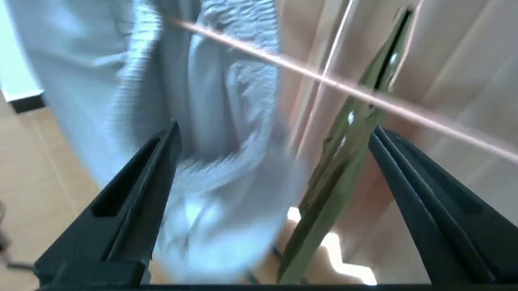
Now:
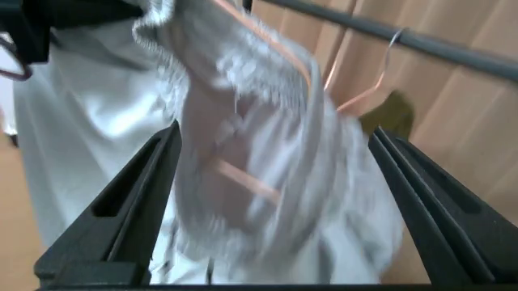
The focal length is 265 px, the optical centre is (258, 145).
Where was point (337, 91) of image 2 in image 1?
[355, 29]
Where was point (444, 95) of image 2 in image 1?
[484, 21]
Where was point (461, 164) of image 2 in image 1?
[495, 101]
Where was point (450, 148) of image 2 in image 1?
[483, 84]
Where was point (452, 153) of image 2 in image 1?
[486, 89]
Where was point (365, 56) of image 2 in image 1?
out of view
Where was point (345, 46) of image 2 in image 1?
out of view
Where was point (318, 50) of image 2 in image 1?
out of view
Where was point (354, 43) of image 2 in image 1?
out of view
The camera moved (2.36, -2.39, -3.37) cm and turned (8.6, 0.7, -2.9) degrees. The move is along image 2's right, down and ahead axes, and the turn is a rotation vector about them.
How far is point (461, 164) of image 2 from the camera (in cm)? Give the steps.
Match in image 1: (495, 101)
Lens distortion: small
Corrected for the turn = (495, 101) rotated by (-8.6, -0.7, 2.9) degrees = (488, 153)
Parallax in x = 488 - 461 = 27 px
Pixels from centre = 488 - 258 = 230 px
Depth = (focal length * move right - pixels from centre * move ahead) / parallax = (265 * 2.36 - 230 * (-3.37)) / 27 = (625.4 - (-775.1)) / 27 = 1400.5 / 27 = 51.9 cm
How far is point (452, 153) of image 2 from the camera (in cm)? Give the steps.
Match in image 1: (486, 89)
Lens distortion: small
Corrected for the turn = (486, 89) rotated by (-8.6, -0.7, 2.9) degrees = (478, 141)
Parallax in x = 478 - 452 = 26 px
Pixels from centre = 478 - 258 = 220 px
Depth = (focal length * move right - pixels from centre * move ahead) / parallax = (265 * 2.36 - 220 * (-3.37)) / 26 = (625.4 - (-741.4)) / 26 = 1366.8 / 26 = 52.6 cm
